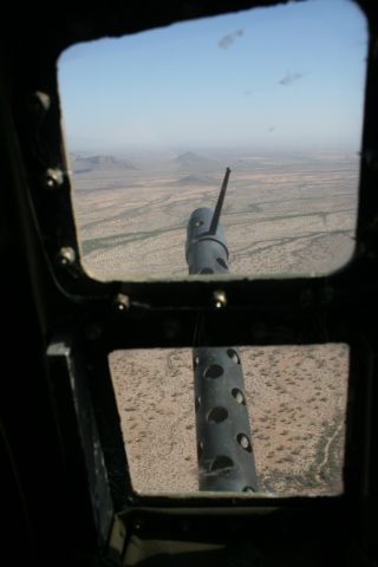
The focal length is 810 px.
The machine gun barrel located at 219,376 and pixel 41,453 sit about 35.9 centimeters from each other.
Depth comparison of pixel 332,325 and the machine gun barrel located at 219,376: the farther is the machine gun barrel located at 219,376.
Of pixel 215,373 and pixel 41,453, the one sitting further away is pixel 215,373.
